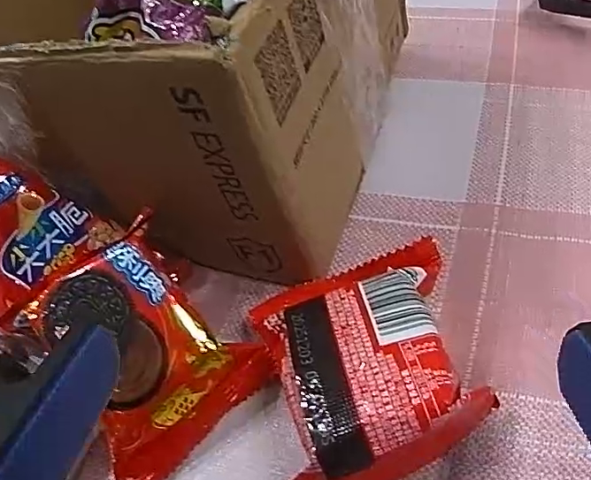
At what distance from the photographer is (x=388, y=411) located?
14.4 cm

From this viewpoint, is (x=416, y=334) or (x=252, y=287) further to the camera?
(x=252, y=287)

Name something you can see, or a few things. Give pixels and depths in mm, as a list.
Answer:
- red wafer packet (372, 369): 152 mm
- red cookie packet (144, 362): 176 mm
- open cardboard box (222, 114): 144 mm
- red chip bag (29, 237): 200 mm

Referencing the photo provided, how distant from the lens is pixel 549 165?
0.226m

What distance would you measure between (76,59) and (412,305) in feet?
0.425

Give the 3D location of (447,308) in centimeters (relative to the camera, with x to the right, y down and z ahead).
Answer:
(5.7, 2.7, 19.8)

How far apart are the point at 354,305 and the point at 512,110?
0.149 metres

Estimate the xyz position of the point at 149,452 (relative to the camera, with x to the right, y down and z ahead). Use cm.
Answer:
(-5.1, 7.5, 17.5)

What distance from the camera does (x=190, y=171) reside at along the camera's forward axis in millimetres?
174

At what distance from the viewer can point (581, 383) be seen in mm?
93

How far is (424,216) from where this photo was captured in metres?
0.227

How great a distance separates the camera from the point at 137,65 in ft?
0.462

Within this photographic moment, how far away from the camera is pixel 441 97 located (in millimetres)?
271

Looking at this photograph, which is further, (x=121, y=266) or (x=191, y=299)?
(x=191, y=299)

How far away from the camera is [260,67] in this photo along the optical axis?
0.145 meters

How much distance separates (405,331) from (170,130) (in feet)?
0.305

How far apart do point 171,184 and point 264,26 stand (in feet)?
0.220
